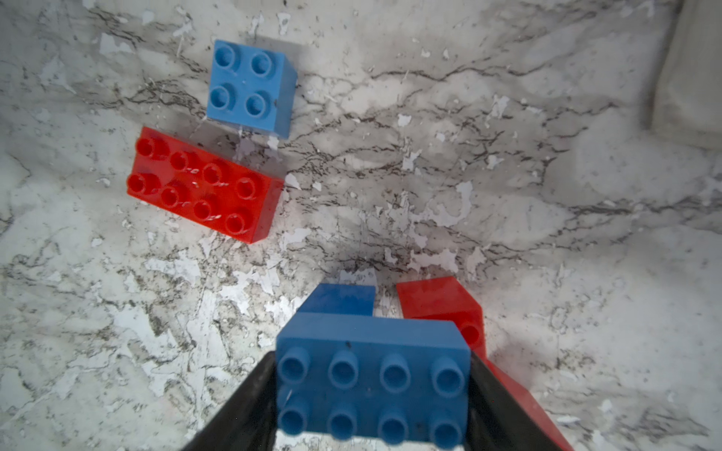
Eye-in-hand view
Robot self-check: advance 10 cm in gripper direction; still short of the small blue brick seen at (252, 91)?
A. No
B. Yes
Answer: A
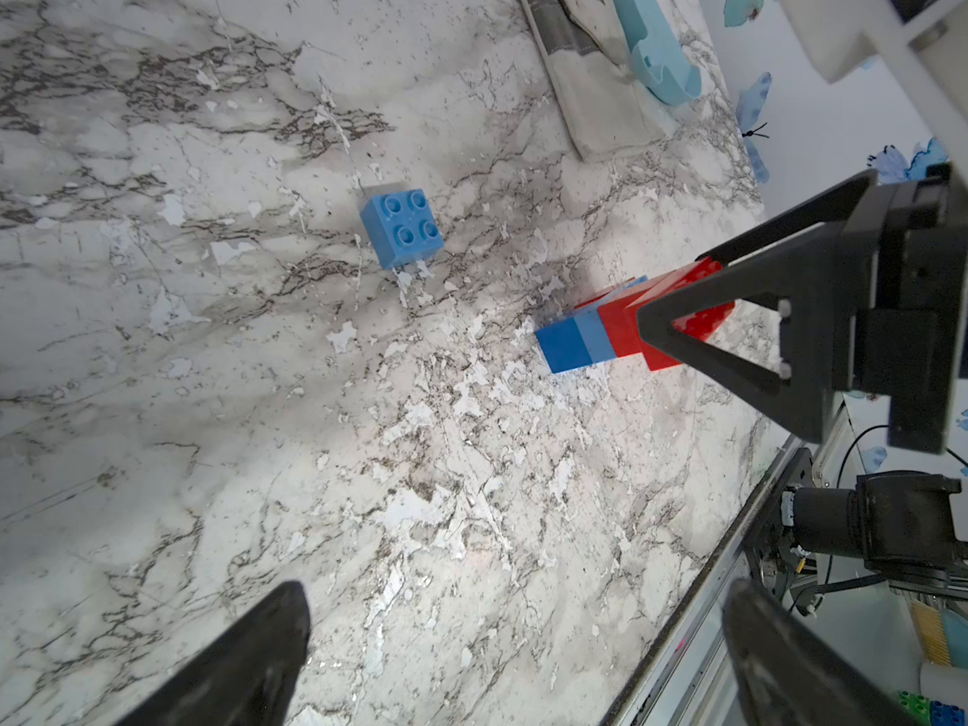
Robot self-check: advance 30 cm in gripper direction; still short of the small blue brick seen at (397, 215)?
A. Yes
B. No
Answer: B
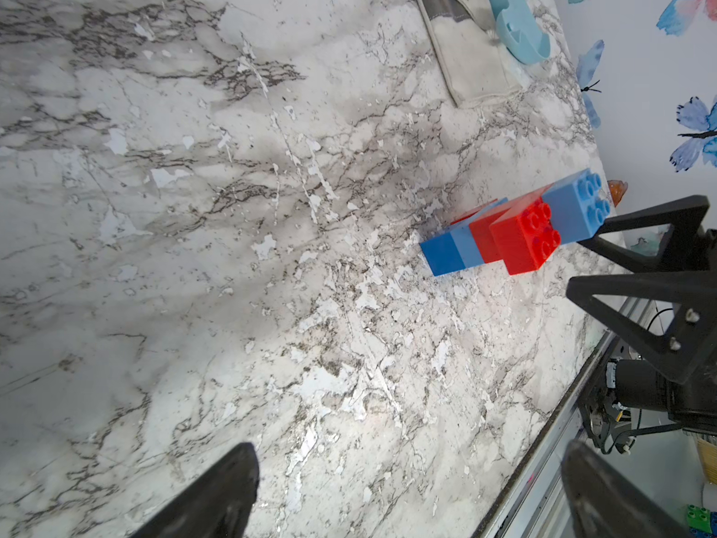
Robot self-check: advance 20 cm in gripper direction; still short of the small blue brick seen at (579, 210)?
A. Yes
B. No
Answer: B
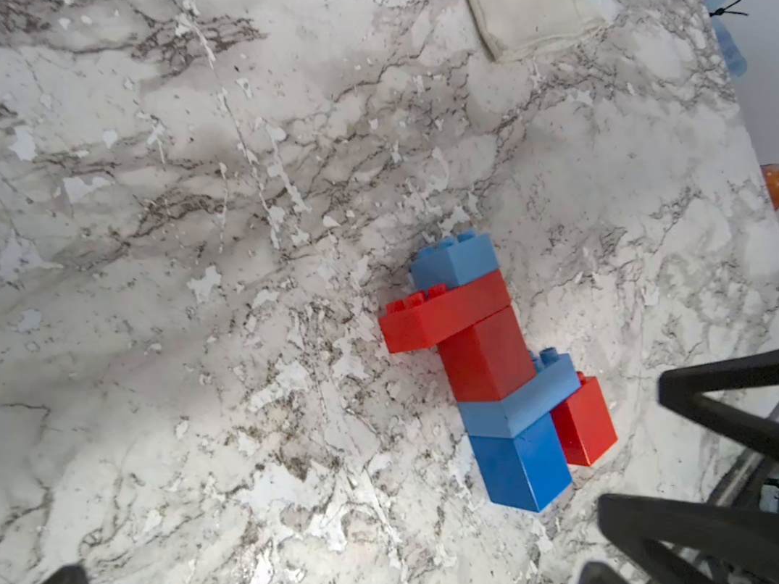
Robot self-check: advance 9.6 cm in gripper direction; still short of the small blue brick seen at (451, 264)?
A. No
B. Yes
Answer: B
